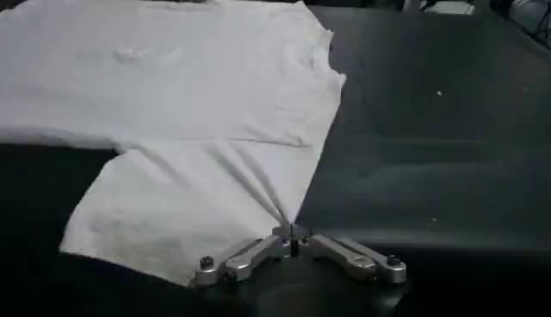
Distance between the spot at pixel (379,67) and the spot at pixel (112,18) please
(A) 6.9 inches
(B) 11.8 inches
(C) 34.2 inches
(D) 20.1 inches
Answer: D
Between the spot at pixel (379,67) and the spot at pixel (112,18), which is nearer the lens?
(A) the spot at pixel (112,18)
(B) the spot at pixel (379,67)
Answer: B
Estimate how far from the lens the spot at pixel (292,15) is.
(A) 12.2 inches
(B) 23.6 inches
Answer: B
depth check: the spot at pixel (82,202) beyond the spot at pixel (458,34)?
(A) Yes
(B) No
Answer: B
How far are the spot at pixel (457,23) and the spot at pixel (434,221) from each other?
(A) 12.7 inches
(B) 22.3 inches
(C) 7.2 inches
(D) 39.2 inches
Answer: B
In this picture, how far from the camera is the spot at pixel (457,23)?
(A) 24.2 inches
(B) 14.4 inches
Answer: A
The spot at pixel (434,221) — depth?
(A) 10.0 inches
(B) 17.9 inches
Answer: A
